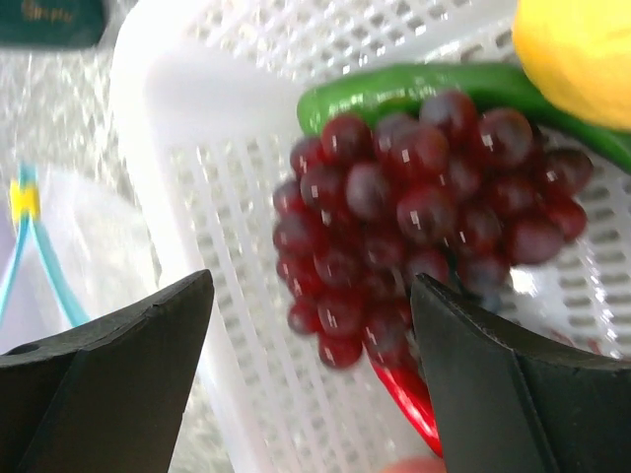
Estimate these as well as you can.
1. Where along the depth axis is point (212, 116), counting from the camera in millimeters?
about 175 millimetres
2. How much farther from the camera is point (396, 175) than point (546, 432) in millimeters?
about 88 millimetres
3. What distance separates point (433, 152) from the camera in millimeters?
about 141 millimetres
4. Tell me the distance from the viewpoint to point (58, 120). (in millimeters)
about 431 millimetres
